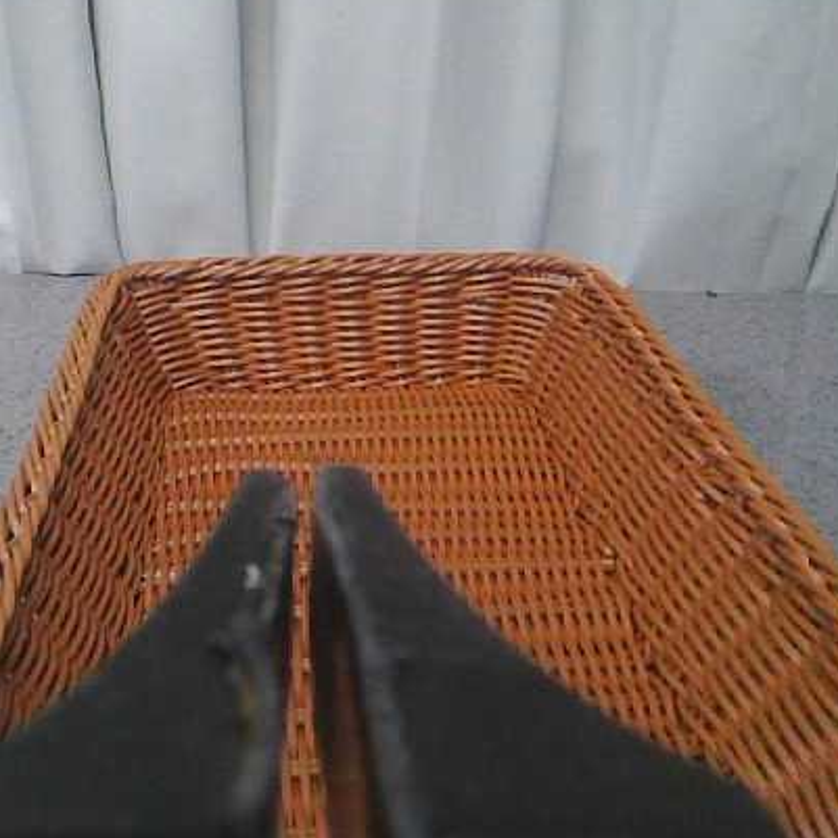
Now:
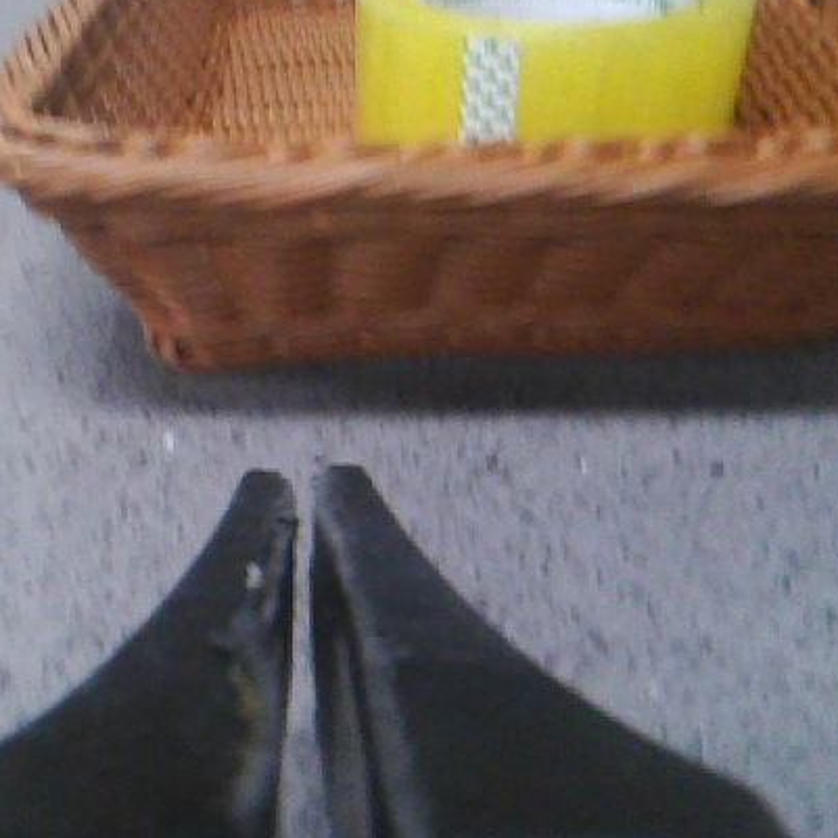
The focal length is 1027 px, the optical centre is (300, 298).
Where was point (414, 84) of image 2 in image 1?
hidden
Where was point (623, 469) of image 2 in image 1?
out of view
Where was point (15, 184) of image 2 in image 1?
out of view
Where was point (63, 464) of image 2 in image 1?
out of view
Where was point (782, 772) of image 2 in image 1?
out of view
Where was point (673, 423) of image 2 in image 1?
out of view
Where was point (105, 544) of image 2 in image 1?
out of view
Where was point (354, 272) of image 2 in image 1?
out of view
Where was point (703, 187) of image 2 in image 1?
out of view
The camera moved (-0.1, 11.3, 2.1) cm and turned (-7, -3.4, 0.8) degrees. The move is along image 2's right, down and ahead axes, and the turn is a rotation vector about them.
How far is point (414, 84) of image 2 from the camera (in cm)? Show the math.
Match in image 1: hidden, so can't triangulate
Estimated depth ≈ 27.4 cm
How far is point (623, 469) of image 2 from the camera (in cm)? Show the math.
Match in image 1: out of view, so can't triangulate
Estimated depth ≈ 21.3 cm
